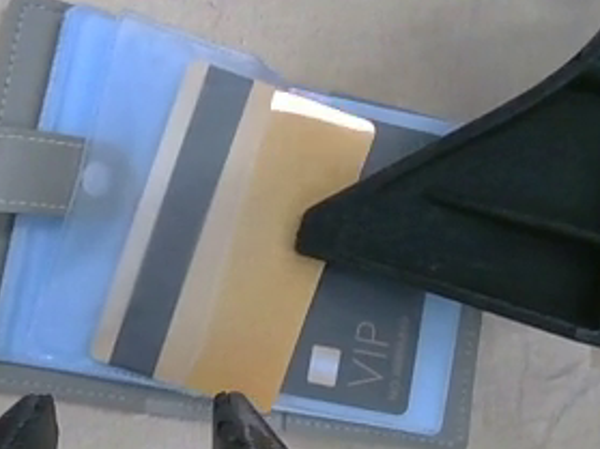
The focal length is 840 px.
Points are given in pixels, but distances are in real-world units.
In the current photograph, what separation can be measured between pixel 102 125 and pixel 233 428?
11.9cm

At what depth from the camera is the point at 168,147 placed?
8.65 inches

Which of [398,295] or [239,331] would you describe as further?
[398,295]

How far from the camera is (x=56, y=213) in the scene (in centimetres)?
21.3

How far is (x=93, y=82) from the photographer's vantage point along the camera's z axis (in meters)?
0.217

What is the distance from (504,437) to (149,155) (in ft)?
0.543

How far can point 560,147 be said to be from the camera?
0.204 m

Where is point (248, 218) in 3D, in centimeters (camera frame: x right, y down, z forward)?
(-1.4, -0.2, 22.8)

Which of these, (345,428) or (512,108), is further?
(345,428)

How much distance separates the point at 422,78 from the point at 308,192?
7.9 centimetres

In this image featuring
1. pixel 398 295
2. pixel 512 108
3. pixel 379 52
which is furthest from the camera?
pixel 379 52

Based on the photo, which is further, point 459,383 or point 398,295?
point 459,383

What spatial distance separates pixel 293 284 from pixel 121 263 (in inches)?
1.90

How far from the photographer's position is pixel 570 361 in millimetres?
320

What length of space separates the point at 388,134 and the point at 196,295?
2.91 inches

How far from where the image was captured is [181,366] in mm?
223

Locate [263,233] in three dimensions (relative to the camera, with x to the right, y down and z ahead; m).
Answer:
(-0.010, 0.002, 0.230)

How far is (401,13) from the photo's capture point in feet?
0.946

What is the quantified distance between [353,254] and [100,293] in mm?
67

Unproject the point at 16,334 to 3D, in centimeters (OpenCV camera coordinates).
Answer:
(-7.3, 2.8, 20.8)

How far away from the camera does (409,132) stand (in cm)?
25.3

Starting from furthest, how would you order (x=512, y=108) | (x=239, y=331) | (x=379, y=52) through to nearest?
(x=379, y=52) → (x=239, y=331) → (x=512, y=108)

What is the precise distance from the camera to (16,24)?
218mm
